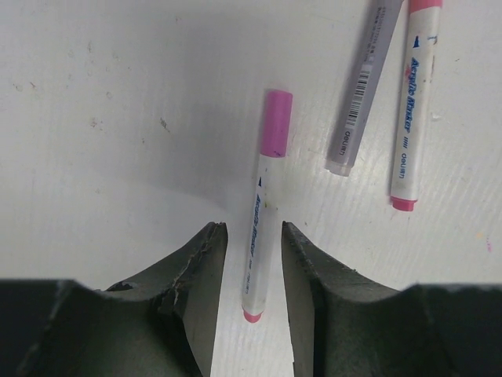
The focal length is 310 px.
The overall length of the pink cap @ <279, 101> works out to 1.2 inches.
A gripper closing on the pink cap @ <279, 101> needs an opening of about 0.5 inches.
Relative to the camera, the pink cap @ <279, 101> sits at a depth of 5.7 inches.
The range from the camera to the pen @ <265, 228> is 6.5 inches.
